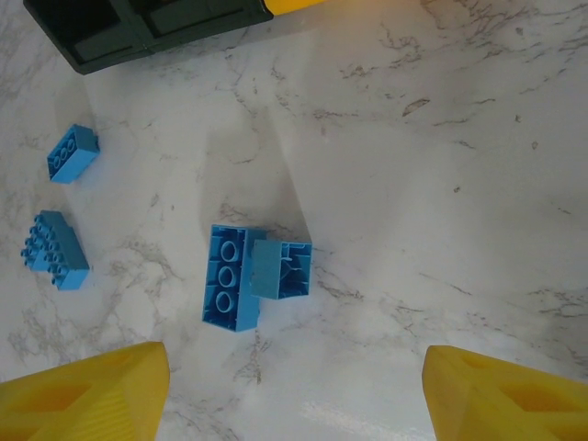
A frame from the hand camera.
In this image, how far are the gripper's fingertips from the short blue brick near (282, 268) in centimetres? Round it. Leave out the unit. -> 12
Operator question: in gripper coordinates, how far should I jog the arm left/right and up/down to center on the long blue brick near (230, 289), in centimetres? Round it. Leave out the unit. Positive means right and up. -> -4, -6
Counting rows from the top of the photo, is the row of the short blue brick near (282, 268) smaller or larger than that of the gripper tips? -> smaller
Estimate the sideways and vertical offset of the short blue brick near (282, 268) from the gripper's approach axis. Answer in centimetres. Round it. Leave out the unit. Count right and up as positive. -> -1, -4
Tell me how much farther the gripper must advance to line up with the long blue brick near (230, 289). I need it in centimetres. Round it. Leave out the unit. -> 12
